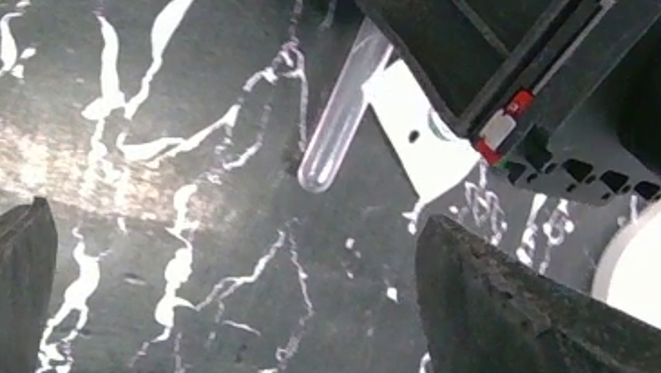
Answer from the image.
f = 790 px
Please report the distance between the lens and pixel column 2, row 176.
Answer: 23 centimetres
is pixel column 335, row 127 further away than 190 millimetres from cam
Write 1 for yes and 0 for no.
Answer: 1
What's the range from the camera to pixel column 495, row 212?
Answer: 35 centimetres
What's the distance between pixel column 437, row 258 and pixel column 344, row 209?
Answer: 17 centimetres
